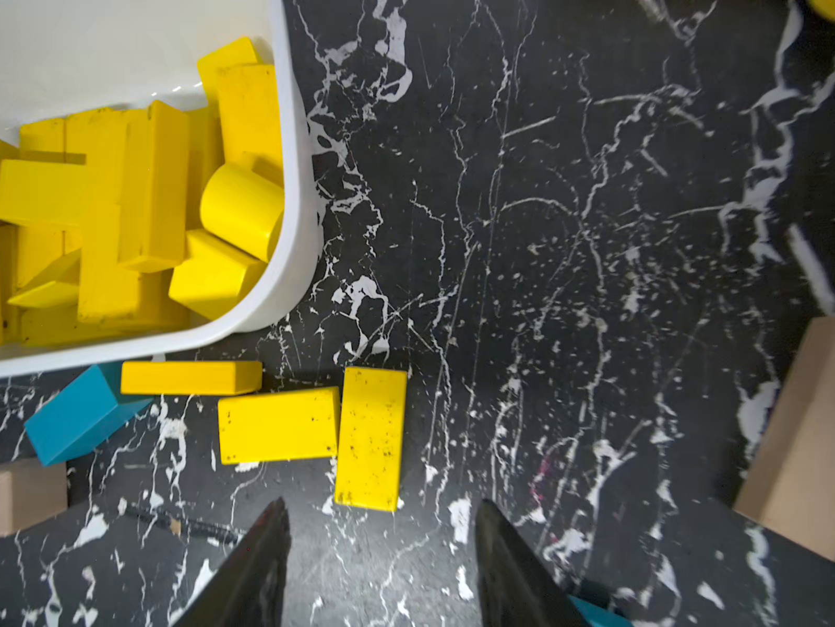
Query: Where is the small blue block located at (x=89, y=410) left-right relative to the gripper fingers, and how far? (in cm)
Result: 14.6 cm to the left
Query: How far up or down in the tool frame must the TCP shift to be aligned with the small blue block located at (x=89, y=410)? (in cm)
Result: 2.8 cm down
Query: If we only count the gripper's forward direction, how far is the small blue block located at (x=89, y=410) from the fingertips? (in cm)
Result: 7.3 cm
